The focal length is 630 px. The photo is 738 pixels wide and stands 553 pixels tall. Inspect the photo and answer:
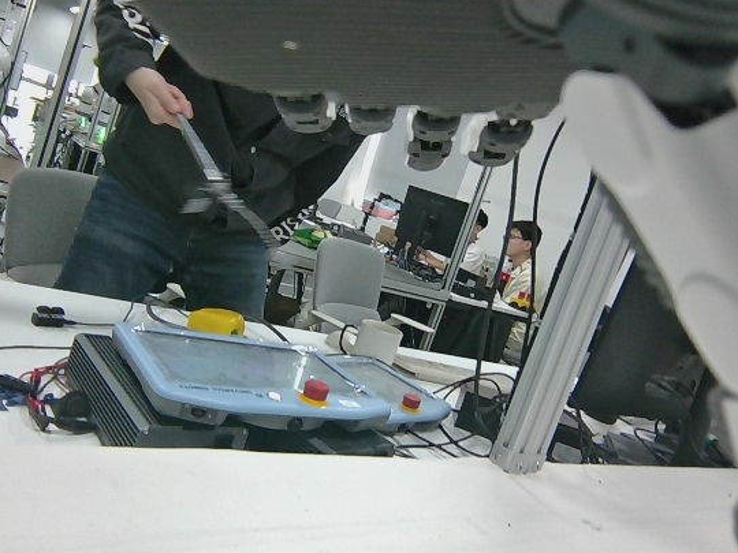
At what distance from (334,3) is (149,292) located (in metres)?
1.38

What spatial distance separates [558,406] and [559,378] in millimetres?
41

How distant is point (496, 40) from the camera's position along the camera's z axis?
0.289 feet

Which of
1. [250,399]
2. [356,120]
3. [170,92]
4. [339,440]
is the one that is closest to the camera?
[356,120]

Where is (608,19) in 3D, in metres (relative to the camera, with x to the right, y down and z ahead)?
(0.028, -0.030, 0.073)

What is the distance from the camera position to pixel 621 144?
78 mm

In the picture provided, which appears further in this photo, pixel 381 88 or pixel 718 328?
pixel 381 88

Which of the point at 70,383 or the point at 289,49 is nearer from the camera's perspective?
the point at 289,49

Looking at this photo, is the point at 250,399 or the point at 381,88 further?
the point at 250,399

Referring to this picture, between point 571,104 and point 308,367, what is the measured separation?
781 millimetres

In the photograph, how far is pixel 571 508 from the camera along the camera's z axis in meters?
0.72

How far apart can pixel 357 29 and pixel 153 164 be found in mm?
1286

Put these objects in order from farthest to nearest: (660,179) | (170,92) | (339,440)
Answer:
1. (170,92)
2. (339,440)
3. (660,179)

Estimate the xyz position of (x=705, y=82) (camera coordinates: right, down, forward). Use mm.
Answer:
(37, -22, 69)

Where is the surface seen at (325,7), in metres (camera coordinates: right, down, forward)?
(-0.006, -0.036, 0.084)

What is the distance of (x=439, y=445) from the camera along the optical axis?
3.184ft

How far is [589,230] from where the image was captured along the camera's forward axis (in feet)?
2.32

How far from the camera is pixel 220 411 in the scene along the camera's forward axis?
0.63 m

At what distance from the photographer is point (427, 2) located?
0.265 ft

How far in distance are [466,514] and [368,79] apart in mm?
585

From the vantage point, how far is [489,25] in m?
0.08

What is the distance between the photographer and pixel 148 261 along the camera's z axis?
134.3 centimetres

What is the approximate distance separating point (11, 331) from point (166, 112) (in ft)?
1.50
